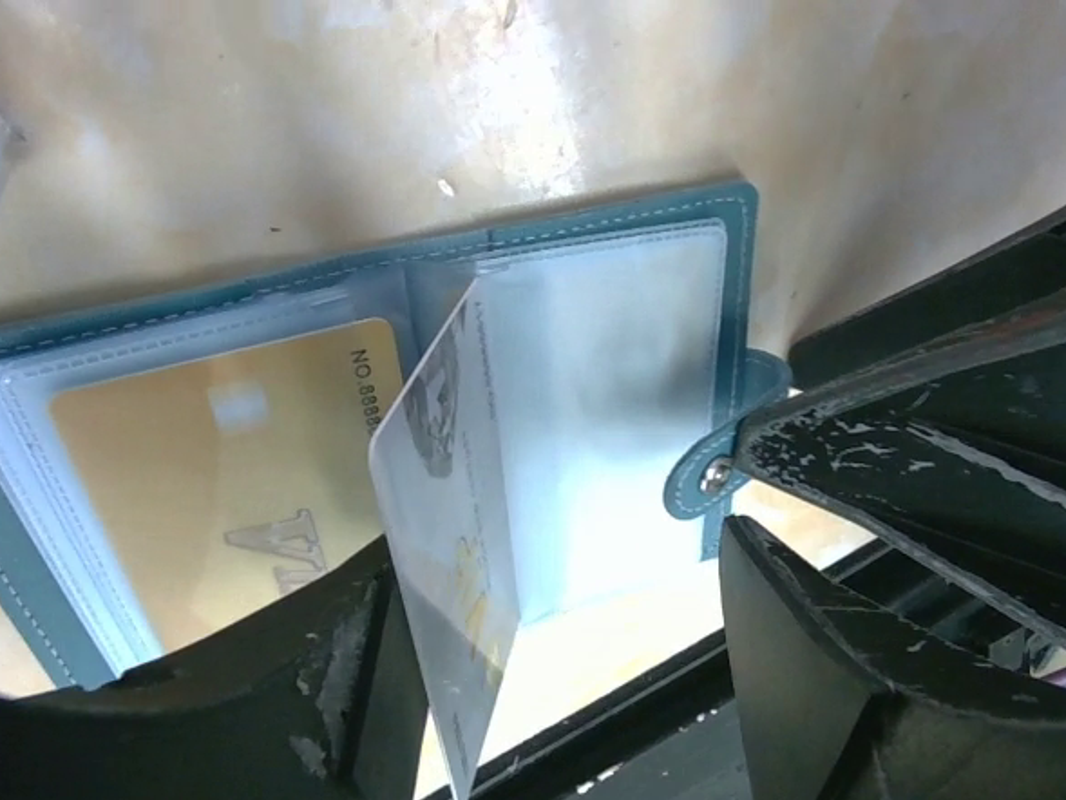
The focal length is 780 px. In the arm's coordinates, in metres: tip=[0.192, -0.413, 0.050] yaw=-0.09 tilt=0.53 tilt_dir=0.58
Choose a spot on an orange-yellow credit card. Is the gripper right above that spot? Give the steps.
Orange-yellow credit card: pixel (218, 444)
Where the gripper would land: (522, 456)
Offset right in the image: about -0.058 m
Offset up in the image: about 0.018 m
Image right, in the arm's axes = (cos(yaw), sin(yaw)) = (cos(-0.09), sin(-0.09)) = (0.996, -0.090)
Image up, in the arm's axes = (-sin(yaw), cos(yaw)) = (0.090, 0.996)
Move = offset right * image right + offset up * image up = -0.058 * (0.996, -0.090) + 0.018 * (0.090, 0.996) = (-0.056, 0.023) m
Goal = tip + move = (0.192, -0.413) + (-0.056, 0.023) = (0.136, -0.390) m
Distance to move = sqrt((-0.056)^2 + 0.023^2) = 0.061 m
Lined up (within 0.02 m)? 0.061 >= 0.02, so no
